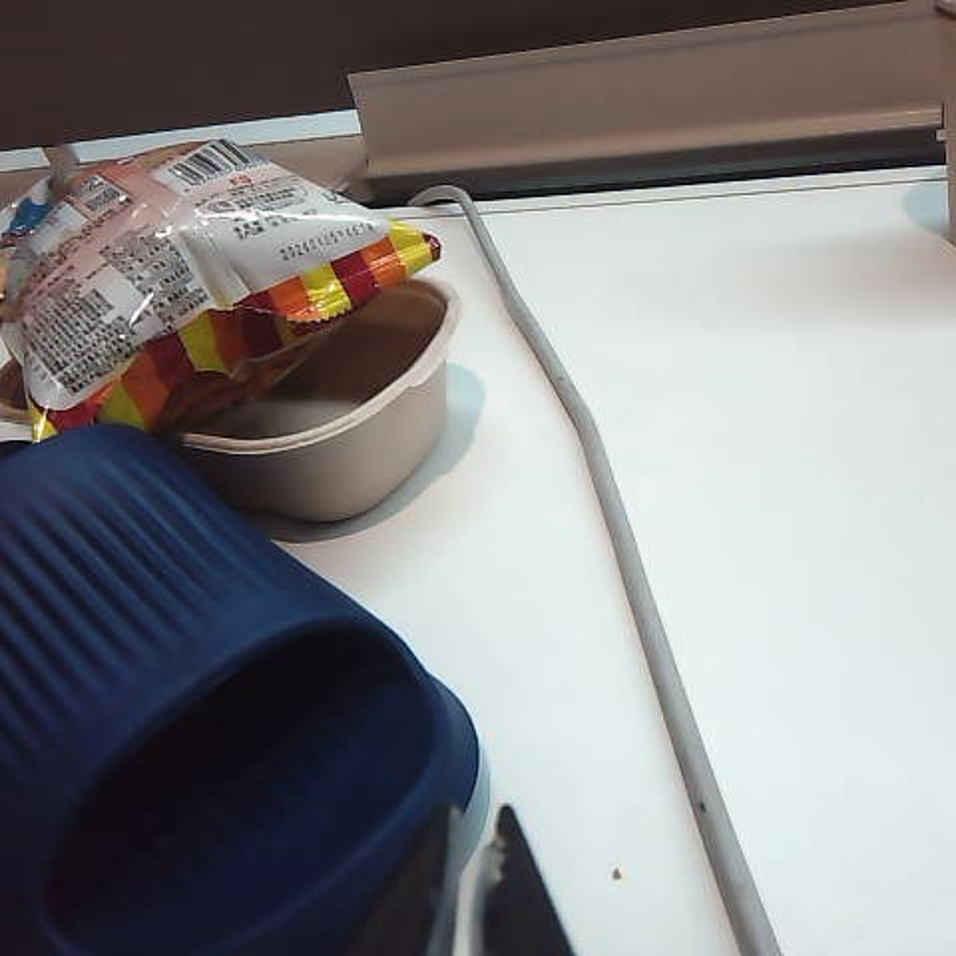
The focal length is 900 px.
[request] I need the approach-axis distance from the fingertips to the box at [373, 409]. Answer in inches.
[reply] The box at [373, 409] is 7.7 in ahead.
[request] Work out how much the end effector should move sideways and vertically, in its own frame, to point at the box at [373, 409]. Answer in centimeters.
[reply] You'd move 5.3 cm left and 5.2 cm down.
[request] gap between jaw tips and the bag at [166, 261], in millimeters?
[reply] Distance is 234 mm.
